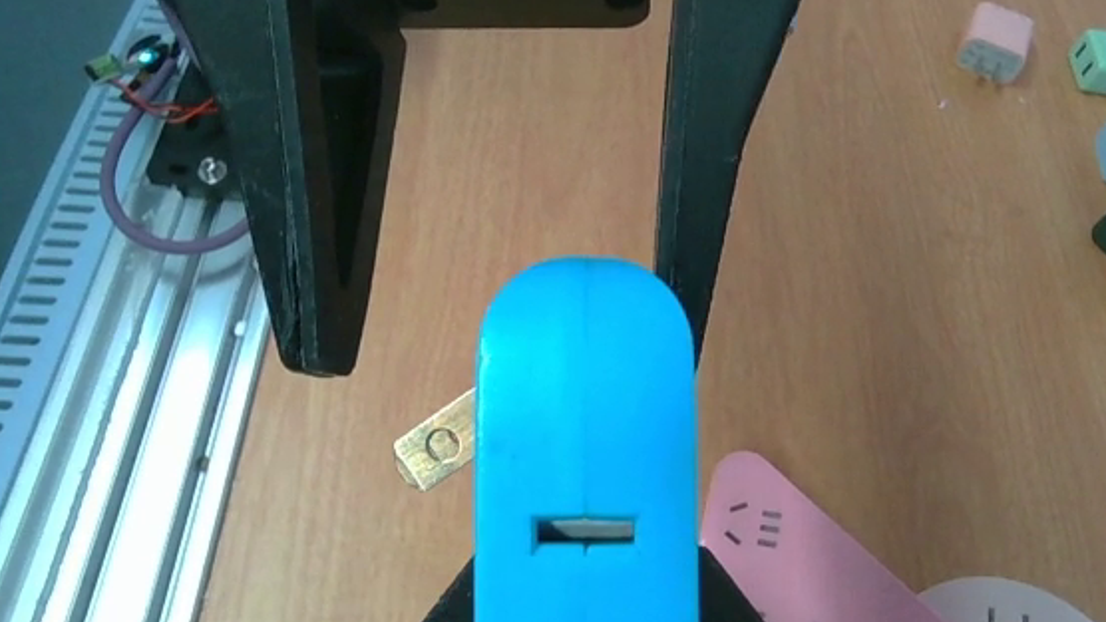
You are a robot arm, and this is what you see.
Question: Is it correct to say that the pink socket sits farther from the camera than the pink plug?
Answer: no

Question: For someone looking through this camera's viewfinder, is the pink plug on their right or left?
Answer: right

